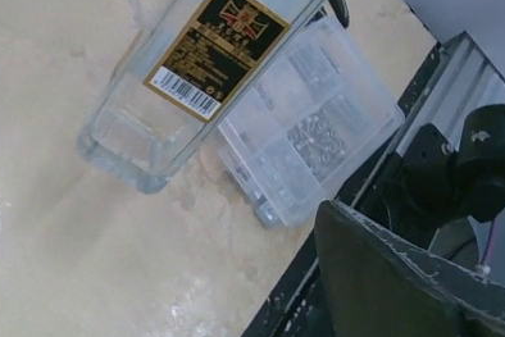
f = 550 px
| the label at pixel <233, 31> major axis length | 2.8 in |
| the label at pixel <233, 31> depth (from camera) | 11.2 in |
| gripper opening for the label at pixel <233, 31> | 1.7 in |
